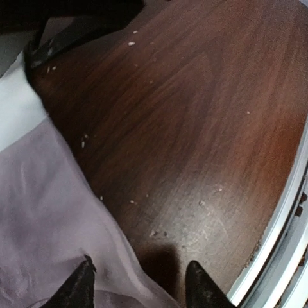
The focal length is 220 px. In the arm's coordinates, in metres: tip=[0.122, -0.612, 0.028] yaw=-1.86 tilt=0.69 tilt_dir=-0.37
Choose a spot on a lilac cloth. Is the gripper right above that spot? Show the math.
Lilac cloth: at (4, 224)
Spot straight below the gripper: (139, 267)
Gap right in the picture ~ -0.078 m
Gap up in the picture ~ 0.016 m
Picture right, in the arm's axes = (cos(yaw), sin(yaw)) = (cos(-1.86), sin(-1.86)) = (-0.285, -0.958)
Picture up, in the arm's axes = (-sin(yaw), cos(yaw)) = (0.958, -0.285)
Move = gap right * picture right + gap up * picture up = -0.078 * (-0.285, -0.958) + 0.016 * (0.958, -0.285) = (0.038, 0.070) m
Goal = tip + move = (0.122, -0.612) + (0.038, 0.070) = (0.160, -0.542) m
Length of the move = sqrt(0.038**2 + 0.070**2) = 0.080 m
Lined up (within 0.02 m)? 0.080 >= 0.02, so no
